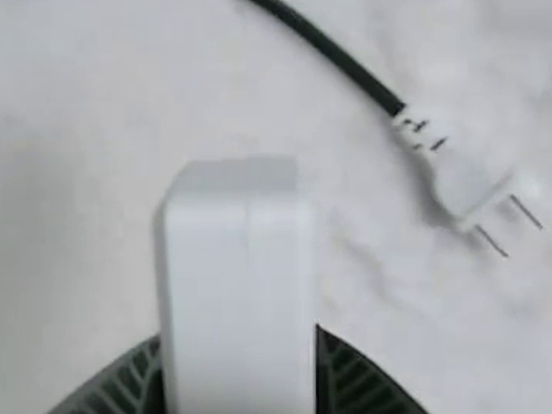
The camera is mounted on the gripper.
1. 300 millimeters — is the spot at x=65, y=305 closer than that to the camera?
yes
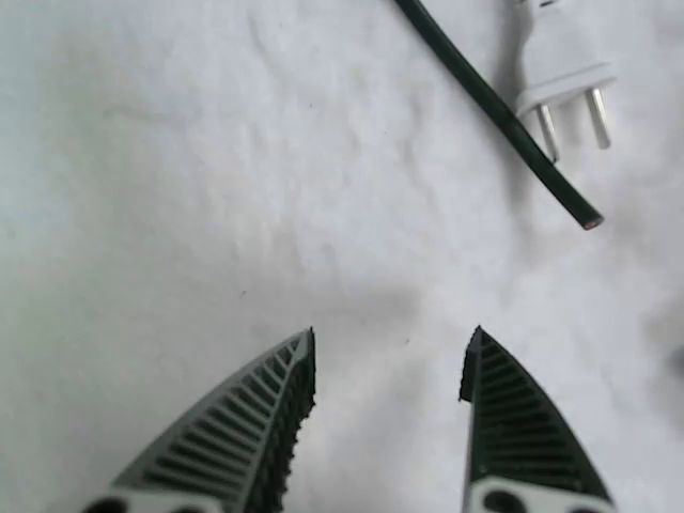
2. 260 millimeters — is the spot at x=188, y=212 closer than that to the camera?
yes
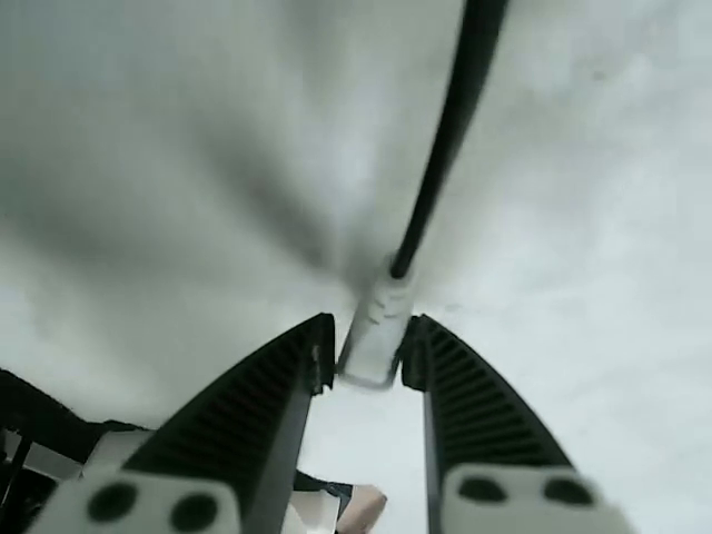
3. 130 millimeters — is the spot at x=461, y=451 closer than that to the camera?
yes
